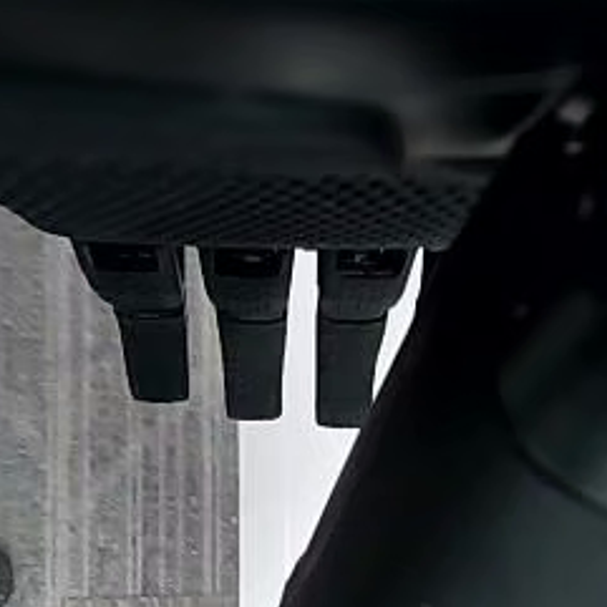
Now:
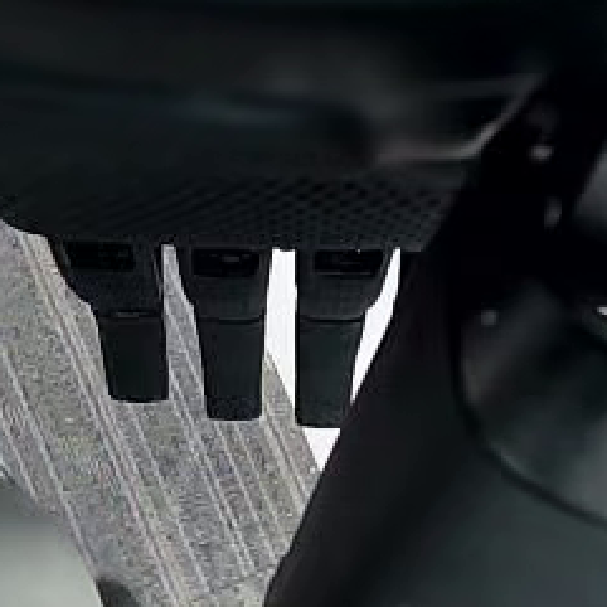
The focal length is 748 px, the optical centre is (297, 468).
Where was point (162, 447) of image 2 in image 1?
[102, 440]
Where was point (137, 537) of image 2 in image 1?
[40, 516]
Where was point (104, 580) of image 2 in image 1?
out of view
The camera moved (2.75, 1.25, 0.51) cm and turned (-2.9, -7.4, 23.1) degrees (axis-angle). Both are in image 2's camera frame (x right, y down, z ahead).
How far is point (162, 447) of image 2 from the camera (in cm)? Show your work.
Match in image 1: (102, 440)
Lens distortion: small
With the camera's turn undone = (102, 440) rotated by (2.9, 7.4, -23.1) degrees = (197, 462)
Parallax in x = 197 - 162 = 35 px
Pixels from centre = 197 - 297 = -100 px
Depth = (focal length * move right - pixels from centre * move ahead) / parallax = (748 * 2.75 - (-100) * 0.51) / 35 = (2057 - (-51)) / 35 = 2108 / 35 = 60.2 cm
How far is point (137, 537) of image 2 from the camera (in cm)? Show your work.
Match in image 1: (40, 516)
Lens distortion: small
With the camera's turn undone = (40, 516) rotated by (2.9, 7.4, -23.1) degrees = (173, 553)
Parallax in x = 173 - 137 = 36 px
Pixels from centre = 173 - 297 = -124 px
Depth = (focal length * move right - pixels from centre * move ahead) / parallax = (748 * 2.75 - (-124) * 0.51) / 36 = (2057 - (-63.24)) / 36 = 2120.24 / 36 = 58.9 cm
